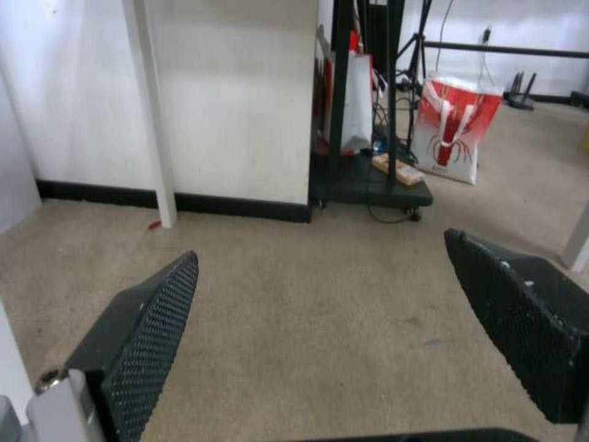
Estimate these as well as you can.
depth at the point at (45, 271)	742 mm.
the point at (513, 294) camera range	83 mm.
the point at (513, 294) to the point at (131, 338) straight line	103 mm.
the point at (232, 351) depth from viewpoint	601 mm.
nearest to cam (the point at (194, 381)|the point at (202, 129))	The point at (194, 381).
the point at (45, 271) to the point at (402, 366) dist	861 mm.
